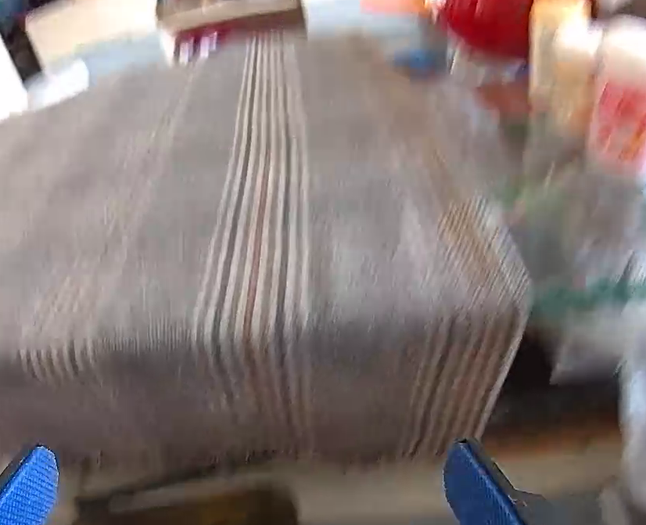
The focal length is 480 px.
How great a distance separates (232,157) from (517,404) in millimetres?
337

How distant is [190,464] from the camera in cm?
33.6

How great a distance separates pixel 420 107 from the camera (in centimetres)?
40.1

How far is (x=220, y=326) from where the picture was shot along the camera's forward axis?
243 millimetres

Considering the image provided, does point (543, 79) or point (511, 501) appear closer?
point (511, 501)

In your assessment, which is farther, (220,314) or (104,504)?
(104,504)

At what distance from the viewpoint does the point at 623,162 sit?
294mm

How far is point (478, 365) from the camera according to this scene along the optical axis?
0.254 metres

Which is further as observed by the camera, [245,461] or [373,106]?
[373,106]

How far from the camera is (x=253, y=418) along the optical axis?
287 millimetres

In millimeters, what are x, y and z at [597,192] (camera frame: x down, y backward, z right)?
(-57, -323, 210)

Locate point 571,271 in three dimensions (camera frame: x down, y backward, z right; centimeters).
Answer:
(0.3, -35.6, 20.3)

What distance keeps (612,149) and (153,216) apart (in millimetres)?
336

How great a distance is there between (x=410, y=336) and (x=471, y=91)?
0.349 m

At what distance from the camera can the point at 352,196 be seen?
313mm

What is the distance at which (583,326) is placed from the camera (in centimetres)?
36.0

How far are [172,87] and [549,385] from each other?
0.523m

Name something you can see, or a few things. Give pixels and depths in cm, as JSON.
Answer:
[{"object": "grey striped tablecloth", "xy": [171, 269], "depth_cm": 28.2}]
